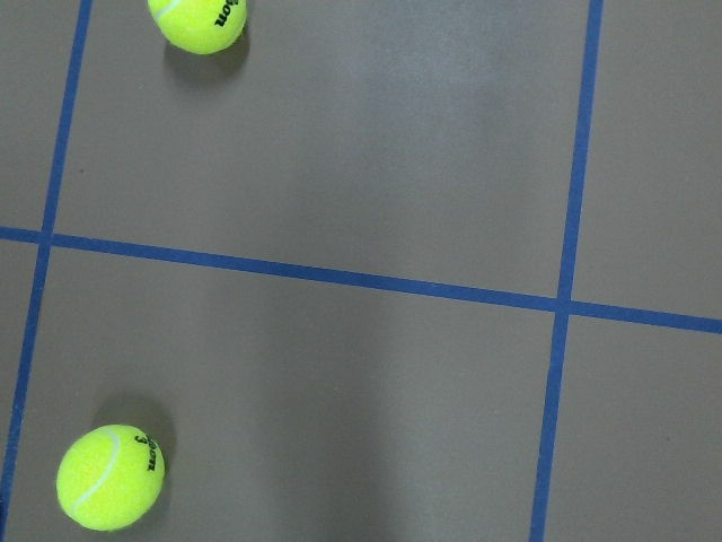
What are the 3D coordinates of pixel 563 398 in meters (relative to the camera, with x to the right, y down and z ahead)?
(0.147, 0.094, 0.379)

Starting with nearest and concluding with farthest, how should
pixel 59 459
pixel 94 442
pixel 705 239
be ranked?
1. pixel 94 442
2. pixel 705 239
3. pixel 59 459

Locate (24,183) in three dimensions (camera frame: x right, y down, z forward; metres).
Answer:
(-0.272, -0.069, 0.418)

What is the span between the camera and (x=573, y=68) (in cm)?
38.9

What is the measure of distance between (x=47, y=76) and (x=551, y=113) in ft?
1.313

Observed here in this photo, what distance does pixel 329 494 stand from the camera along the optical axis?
0.389 m

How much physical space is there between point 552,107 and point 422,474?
0.950ft

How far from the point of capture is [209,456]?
39.7 cm

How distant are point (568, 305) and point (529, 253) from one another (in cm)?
4.7

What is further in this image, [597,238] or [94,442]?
[597,238]

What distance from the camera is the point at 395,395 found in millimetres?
389

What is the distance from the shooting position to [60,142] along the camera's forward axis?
41.8cm

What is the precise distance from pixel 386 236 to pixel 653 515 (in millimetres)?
278

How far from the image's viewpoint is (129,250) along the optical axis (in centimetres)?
40.9

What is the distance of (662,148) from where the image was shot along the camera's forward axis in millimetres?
382

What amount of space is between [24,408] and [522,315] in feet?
1.291

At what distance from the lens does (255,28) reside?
0.410 m

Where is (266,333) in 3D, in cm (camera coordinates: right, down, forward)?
(-7.2, 4.9, 39.8)

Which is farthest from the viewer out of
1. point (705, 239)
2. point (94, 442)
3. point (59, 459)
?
point (59, 459)

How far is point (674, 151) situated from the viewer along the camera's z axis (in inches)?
15.00

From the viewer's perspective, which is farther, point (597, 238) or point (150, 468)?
point (597, 238)

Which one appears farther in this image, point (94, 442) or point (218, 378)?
point (218, 378)

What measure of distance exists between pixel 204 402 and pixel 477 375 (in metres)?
0.208
